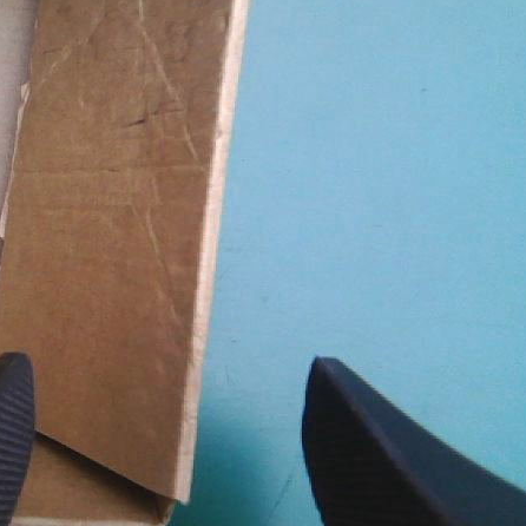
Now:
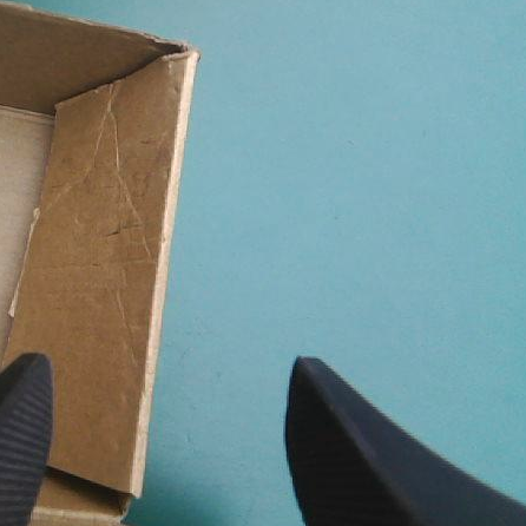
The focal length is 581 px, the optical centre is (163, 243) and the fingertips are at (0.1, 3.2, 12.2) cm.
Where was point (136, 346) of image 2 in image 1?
[179, 295]
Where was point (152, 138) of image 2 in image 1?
out of view
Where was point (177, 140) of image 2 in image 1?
out of view
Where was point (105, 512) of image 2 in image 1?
[139, 519]
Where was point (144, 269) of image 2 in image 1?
[188, 180]
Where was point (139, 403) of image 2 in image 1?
[185, 379]
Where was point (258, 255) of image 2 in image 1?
[320, 146]
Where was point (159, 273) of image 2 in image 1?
[213, 186]
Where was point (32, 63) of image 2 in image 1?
out of view
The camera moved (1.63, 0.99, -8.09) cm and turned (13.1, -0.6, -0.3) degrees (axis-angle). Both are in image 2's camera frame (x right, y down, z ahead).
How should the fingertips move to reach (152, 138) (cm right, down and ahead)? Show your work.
Same point in image 1: out of view, so can't triangulate
Depth ≈ 23.9 cm
Right of the camera = (x - centre x) * depth / focal length = (152 - 163) * 23.9 / 581 = -0.5 cm
Down from the camera = (y - centre y) * depth / focal length = (138 - 243) * 23.9 / 581 = -4.3 cm
From the fingertips = (right, down, depth) - fingertips = (-0.5, -4.3, 23.9) - (0.1, 3.2, 12.2) = (-0.6, -7.5, 11.7) cm
Between the fingers? no
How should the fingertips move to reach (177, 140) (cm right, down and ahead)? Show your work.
Same point in image 1: out of view, so can't triangulate
Depth ≈ 22.7 cm
Right of the camera = (x - centre x) * depth / focal length = (177 - 163) * 22.7 / 581 = 0.5 cm
Down from the camera = (y - centre y) * depth / focal length = (140 - 243) * 22.7 / 581 = -4.0 cm
From the fingertips = (right, down, depth) - fingertips = (0.5, -4.0, 22.7) - (0.1, 3.2, 12.2) = (0.4, -7.2, 10.5) cm
Between the fingers? no
